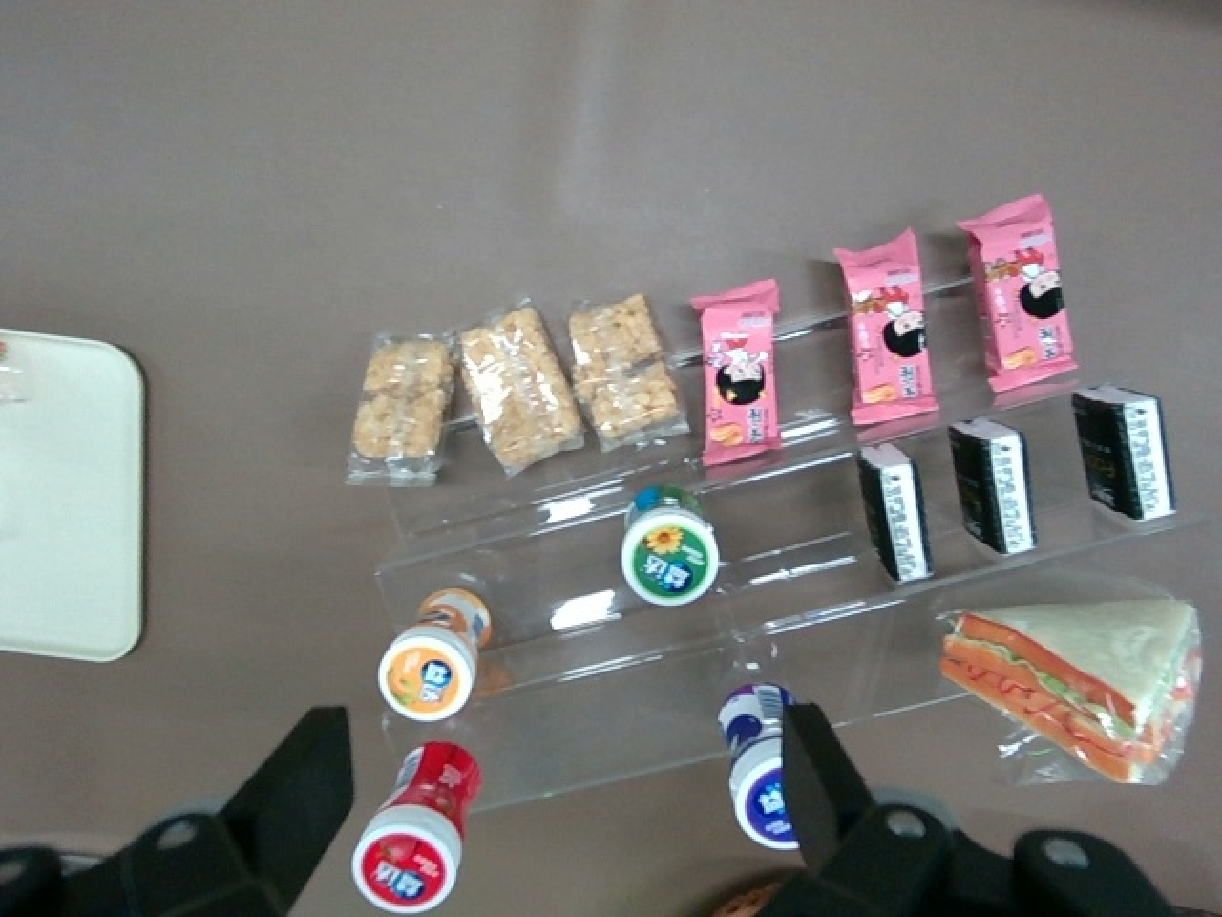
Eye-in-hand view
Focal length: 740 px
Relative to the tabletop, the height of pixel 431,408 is 43 millimetres.
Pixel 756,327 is 66 millimetres above the tabletop.
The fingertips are 426 millimetres off the tabletop.
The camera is 569 millimetres above the tabletop.
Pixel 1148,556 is 28 millimetres above the tabletop.
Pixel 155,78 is 0 millimetres above the tabletop.
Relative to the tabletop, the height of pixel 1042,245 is 64 millimetres.
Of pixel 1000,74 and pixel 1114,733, pixel 1114,733 is higher.
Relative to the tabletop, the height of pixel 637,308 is 23 millimetres.
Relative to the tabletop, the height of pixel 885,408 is 54 millimetres.
